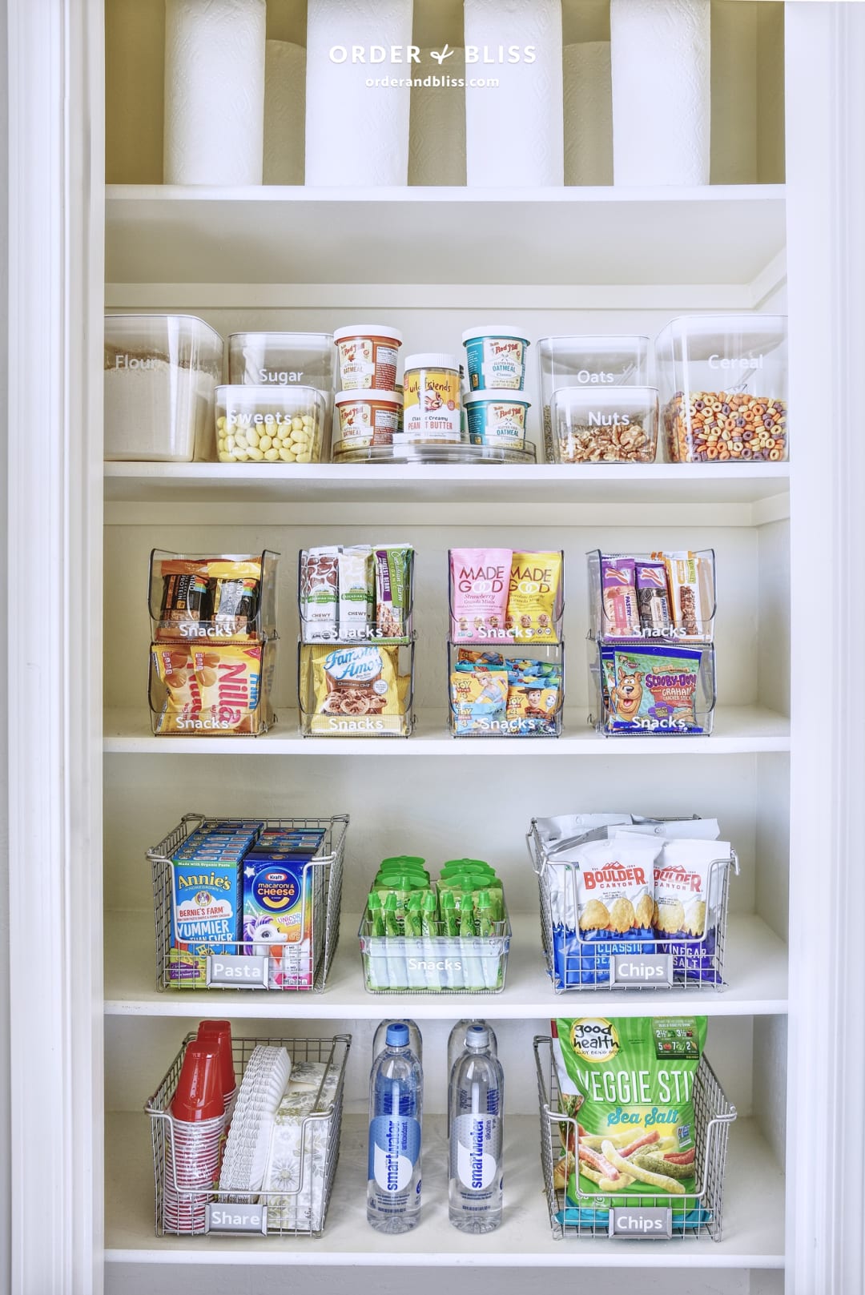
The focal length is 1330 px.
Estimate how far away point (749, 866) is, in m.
2.314
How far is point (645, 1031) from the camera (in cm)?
201.3
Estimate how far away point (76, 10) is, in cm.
179.5
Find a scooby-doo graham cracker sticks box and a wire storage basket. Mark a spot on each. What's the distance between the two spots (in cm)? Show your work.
Scooby-doo graham cracker sticks box: pixel (650, 689), depth ≈ 198.1 cm
Wire storage basket: pixel (641, 1207), depth ≈ 196.7 cm
Gap in the image plane ≈ 76.5 cm
Depth gap = 198.1 − 196.7 = 1.4 cm
Distance = √(gap in the image plane² + depth gap²) = √(76.5² + 1.4²) = 76.5 cm
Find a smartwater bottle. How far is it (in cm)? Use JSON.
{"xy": [395, 1136], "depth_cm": 196.5}
